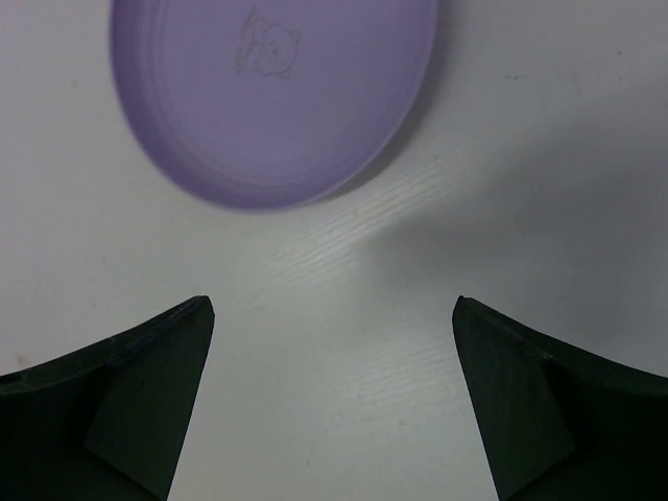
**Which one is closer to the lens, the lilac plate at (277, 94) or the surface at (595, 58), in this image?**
In this photo, of the lilac plate at (277, 94) and the surface at (595, 58), the one closer to the camera is the surface at (595, 58).

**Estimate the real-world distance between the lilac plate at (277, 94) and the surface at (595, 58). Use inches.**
Going straight from the lilac plate at (277, 94) to the surface at (595, 58) covers 6.6 inches.

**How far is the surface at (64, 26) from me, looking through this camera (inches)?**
The range from the camera to the surface at (64, 26) is 11.7 inches.

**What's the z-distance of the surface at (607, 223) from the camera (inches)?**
The surface at (607, 223) has a depth from the camera of 7.9 inches.

